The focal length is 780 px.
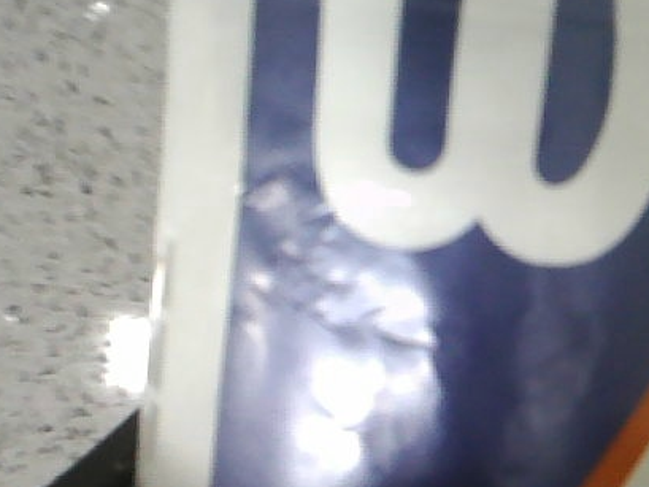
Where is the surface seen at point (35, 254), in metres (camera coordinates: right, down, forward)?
(-0.060, 0.002, 0.170)

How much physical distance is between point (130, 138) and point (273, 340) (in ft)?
0.323

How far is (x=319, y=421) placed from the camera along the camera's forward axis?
7.5 centimetres

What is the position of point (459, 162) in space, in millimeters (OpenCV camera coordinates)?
(13, -8, 73)

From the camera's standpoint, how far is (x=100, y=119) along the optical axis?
0.165m

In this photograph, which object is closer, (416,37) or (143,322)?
(416,37)

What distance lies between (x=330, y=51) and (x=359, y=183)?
1.3 cm

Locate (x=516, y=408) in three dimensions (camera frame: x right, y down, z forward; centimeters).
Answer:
(1.8, 1.6, 7.4)

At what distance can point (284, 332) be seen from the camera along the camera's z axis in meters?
0.077

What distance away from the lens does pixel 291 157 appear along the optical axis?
0.247 ft

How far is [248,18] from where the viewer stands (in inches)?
2.95

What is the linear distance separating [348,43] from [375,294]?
2.4 cm

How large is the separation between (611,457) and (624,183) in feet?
0.088

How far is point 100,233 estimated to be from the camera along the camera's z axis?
0.167 m

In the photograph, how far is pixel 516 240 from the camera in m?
0.073

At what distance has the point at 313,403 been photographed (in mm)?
75

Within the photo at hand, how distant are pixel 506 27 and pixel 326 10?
17 millimetres

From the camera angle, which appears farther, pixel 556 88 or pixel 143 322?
pixel 143 322

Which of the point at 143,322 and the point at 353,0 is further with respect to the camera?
the point at 143,322

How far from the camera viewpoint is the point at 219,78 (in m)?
0.076

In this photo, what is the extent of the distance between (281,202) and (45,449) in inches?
4.78
